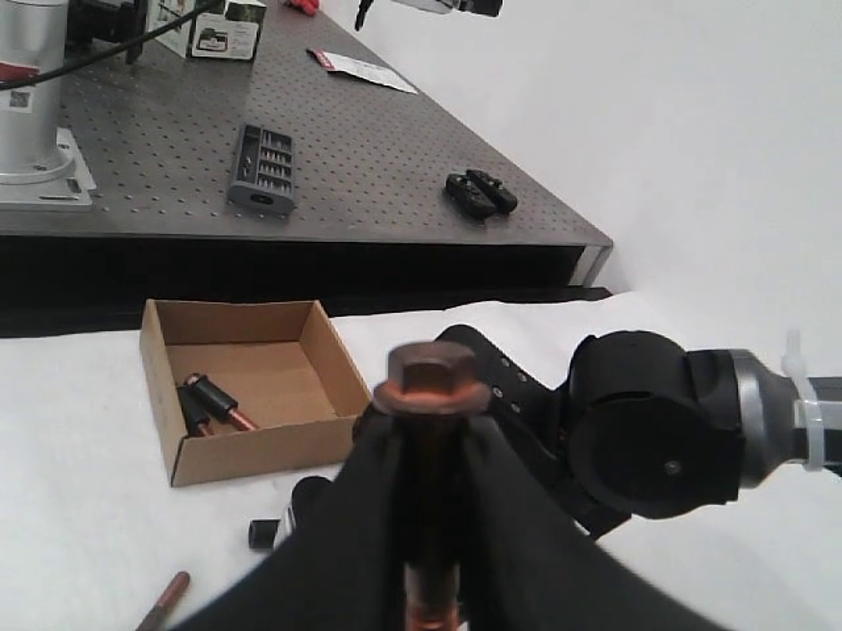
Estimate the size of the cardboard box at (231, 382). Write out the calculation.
Actual size ≈ 15.7 cm
Opposite edges: (150, 395), (353, 365)
Size in the image = √((353 − 150)² + (395 − 365)²) = 205 px
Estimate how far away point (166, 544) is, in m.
0.41
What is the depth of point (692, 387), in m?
0.30
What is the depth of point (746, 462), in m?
0.29
